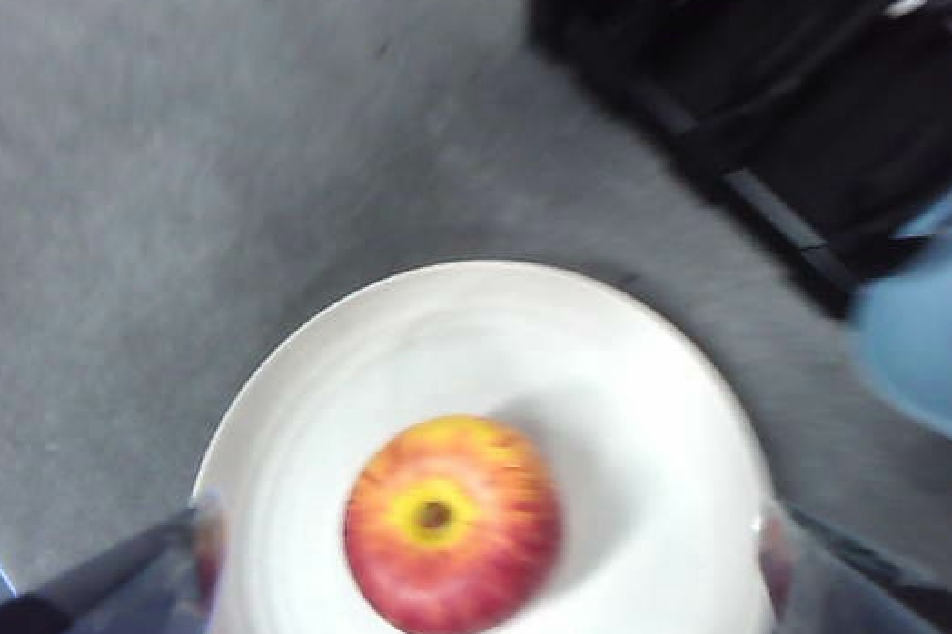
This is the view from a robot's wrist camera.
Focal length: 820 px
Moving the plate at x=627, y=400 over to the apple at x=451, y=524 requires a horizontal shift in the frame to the left.
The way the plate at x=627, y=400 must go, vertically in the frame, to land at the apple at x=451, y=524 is down.
